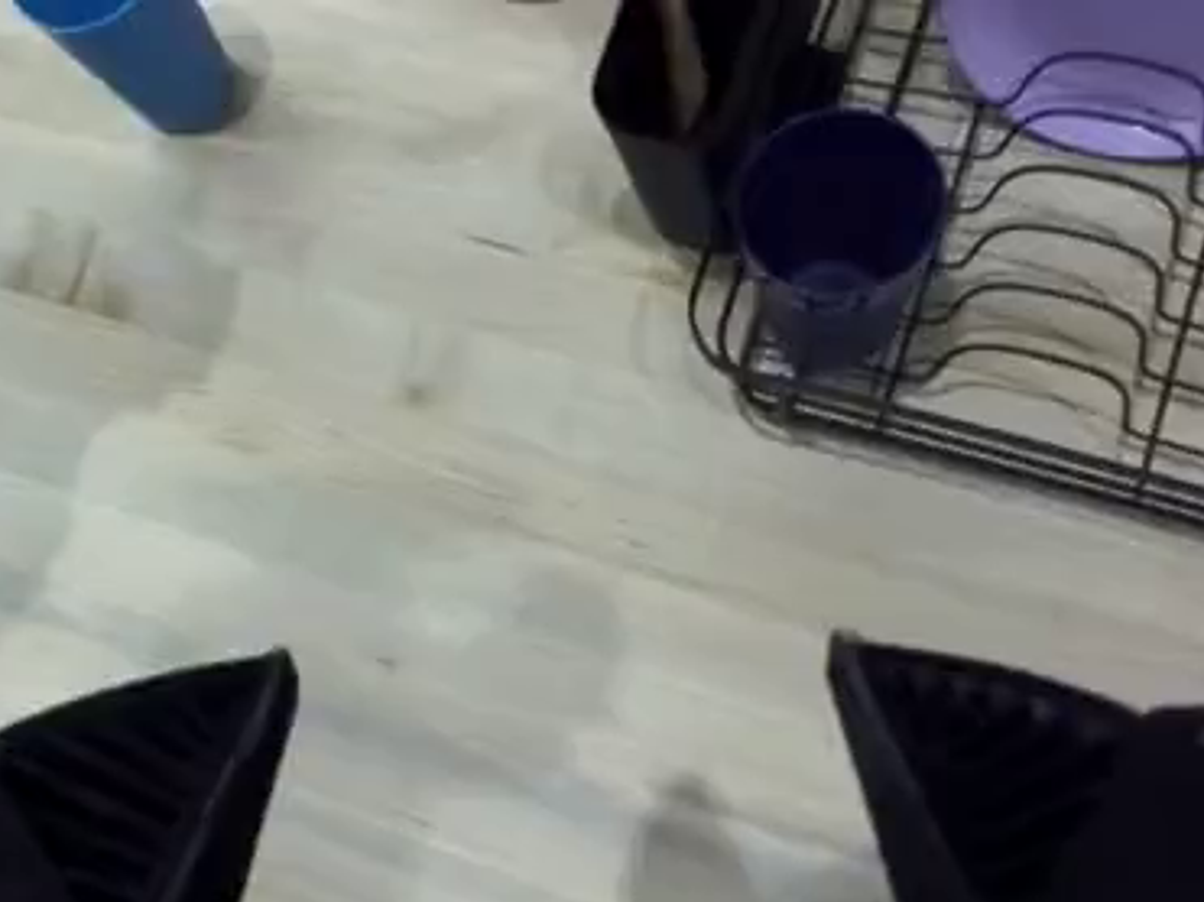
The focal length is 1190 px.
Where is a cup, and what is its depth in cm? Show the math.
Location: (838, 193)
Edges: (826, 110), (862, 361)
Size in the image = sqrt((862 - 826)^2 + (361 - 110)^2) = 254 px
Real size: about 10.4 cm
Depth = focal length * real size / size in the image = 1190 * 10.4 / 254 = 48.7 cm
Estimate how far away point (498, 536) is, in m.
0.558
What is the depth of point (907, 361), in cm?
53.9
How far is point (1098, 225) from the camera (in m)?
0.536
